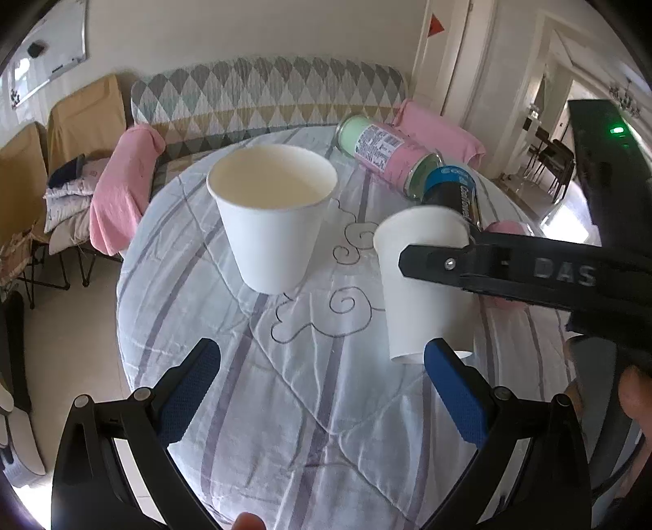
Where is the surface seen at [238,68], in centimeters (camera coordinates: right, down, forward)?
(-39.1, -94.9, 86.3)

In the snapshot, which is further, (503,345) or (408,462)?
(503,345)

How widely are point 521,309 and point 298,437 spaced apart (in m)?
0.231

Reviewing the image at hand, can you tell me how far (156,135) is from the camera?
0.819 meters

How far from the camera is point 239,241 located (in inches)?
5.31

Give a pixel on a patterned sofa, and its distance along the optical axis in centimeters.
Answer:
[268,94], 98.8 centimeters

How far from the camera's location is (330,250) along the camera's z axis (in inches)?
8.36

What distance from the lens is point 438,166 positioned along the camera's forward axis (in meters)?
0.250

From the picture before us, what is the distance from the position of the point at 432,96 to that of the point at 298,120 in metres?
1.960

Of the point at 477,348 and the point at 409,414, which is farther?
the point at 477,348

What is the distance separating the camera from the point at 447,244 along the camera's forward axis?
13.5cm

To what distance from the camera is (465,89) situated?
172.2cm

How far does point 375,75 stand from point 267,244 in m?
1.575

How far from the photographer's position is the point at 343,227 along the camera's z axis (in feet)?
0.763

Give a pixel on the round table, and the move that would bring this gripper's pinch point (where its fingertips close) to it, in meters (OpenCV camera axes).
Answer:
[285, 408], offset (-0.020, 0.047, 0.000)

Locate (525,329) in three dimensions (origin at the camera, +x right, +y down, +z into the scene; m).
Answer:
(0.198, 0.058, 0.176)

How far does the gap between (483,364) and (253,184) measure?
20.8 cm

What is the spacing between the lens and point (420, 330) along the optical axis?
0.128m

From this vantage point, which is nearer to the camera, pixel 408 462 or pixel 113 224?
pixel 408 462
